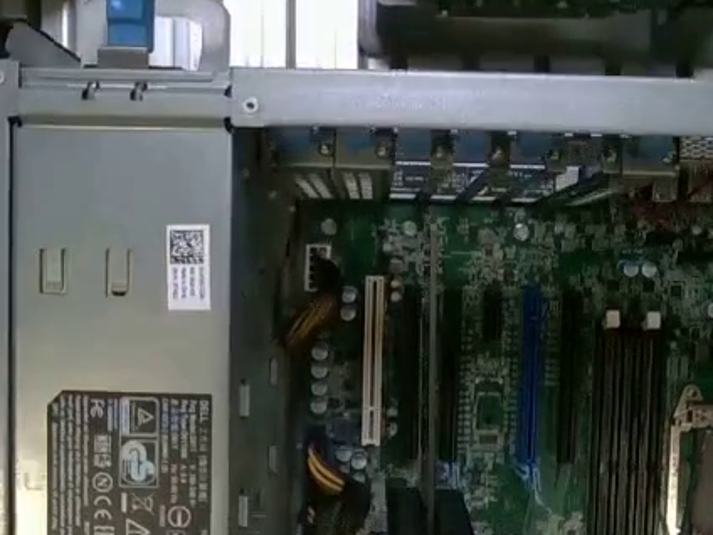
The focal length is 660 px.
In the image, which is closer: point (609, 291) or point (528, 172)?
point (528, 172)

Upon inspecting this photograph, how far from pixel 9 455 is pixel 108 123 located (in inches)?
4.13

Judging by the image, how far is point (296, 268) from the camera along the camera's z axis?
0.342 meters

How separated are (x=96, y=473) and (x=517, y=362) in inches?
8.62

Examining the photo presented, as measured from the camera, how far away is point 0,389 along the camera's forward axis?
20.1cm

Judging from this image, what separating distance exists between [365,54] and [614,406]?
0.231m

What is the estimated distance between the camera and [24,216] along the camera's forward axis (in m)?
0.202

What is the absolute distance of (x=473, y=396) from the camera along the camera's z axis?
0.345m

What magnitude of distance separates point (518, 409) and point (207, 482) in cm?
19.5

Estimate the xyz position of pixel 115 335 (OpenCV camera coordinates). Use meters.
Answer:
(-0.073, 0.021, 0.201)

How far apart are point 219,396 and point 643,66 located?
0.992 ft

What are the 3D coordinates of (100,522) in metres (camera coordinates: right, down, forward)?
(-0.079, 0.078, 0.200)

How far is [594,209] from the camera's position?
1.134ft

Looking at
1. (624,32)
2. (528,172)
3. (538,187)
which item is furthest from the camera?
(624,32)

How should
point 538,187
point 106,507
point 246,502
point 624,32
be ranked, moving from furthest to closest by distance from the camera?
point 624,32
point 538,187
point 246,502
point 106,507

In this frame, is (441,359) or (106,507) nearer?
(106,507)

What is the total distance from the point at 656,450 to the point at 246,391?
23.3cm

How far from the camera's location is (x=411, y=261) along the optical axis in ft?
1.141

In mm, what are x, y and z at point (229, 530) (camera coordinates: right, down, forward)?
(-39, 82, 202)

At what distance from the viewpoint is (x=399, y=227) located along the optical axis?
0.348m

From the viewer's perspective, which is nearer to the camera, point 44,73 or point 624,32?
point 44,73

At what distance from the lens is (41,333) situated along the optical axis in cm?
20.1

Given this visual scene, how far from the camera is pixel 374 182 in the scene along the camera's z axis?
27.6cm
